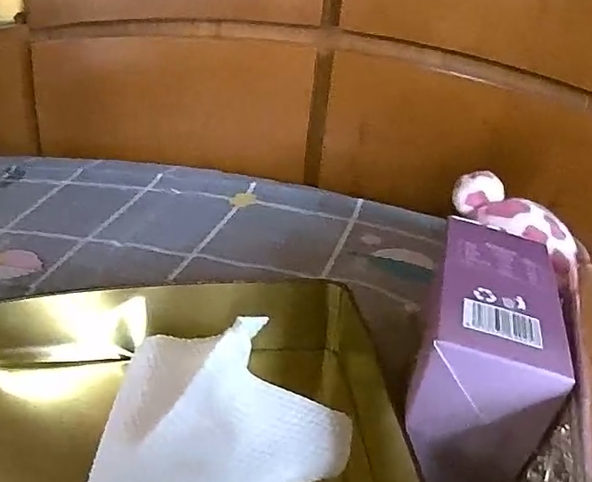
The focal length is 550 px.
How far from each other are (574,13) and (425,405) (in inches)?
16.19

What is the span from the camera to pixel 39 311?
0.31 meters

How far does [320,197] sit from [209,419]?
1.101ft

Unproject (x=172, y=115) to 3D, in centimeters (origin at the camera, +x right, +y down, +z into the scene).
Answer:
(-14.0, -15.0, 61.4)

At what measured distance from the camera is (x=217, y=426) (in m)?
0.23

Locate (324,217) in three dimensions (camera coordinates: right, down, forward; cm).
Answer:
(2.5, -2.2, 50.2)

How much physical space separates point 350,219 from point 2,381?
0.32 m

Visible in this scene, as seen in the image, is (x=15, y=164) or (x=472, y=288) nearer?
(x=472, y=288)

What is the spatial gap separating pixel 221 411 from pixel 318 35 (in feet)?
1.35

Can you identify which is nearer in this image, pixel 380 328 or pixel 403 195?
pixel 380 328

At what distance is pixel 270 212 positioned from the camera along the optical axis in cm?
50.3

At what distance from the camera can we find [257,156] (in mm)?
604

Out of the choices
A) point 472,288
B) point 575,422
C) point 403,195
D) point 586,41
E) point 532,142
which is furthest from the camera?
point 403,195

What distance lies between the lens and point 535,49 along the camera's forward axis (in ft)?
1.51

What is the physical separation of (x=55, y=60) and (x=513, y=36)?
1.689ft

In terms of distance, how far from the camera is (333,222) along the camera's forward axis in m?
0.49

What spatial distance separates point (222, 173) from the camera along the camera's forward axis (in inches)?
23.21

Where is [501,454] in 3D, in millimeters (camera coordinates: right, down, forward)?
(89, 88, 210)

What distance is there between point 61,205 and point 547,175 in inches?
18.88

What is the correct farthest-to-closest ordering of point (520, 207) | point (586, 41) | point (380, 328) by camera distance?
point (586, 41) → point (380, 328) → point (520, 207)

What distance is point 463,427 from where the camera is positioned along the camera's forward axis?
8.25 inches

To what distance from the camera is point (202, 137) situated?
0.61 m

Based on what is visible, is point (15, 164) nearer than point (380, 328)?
No
